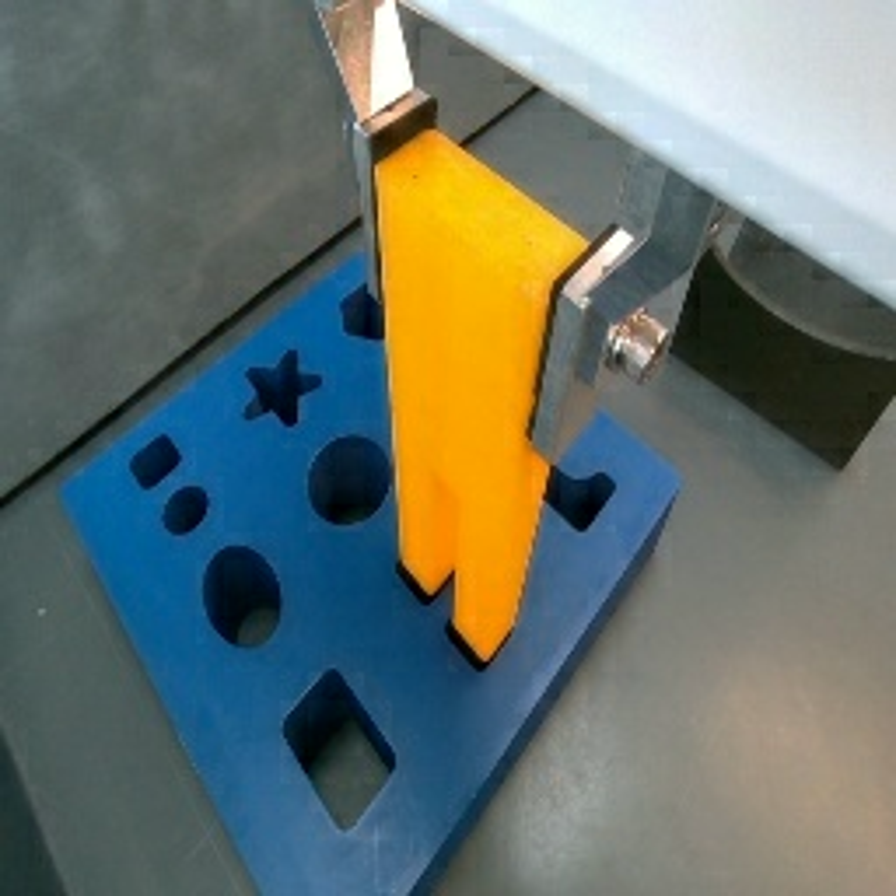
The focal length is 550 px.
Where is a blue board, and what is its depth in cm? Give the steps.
Pixel: (253, 505)
Edge pixels: (117, 442), (536, 722)
Span in the image = √((536 − 117)² + (722 − 442)²) = 504 px
True span ≈ 24.3 cm
Depth = focal length × true span ÷ span in the image = 550 × 24.3 ÷ 504 = 26.5 cm
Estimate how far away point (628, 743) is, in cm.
26.3
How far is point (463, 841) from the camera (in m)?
0.24
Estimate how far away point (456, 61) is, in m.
0.50
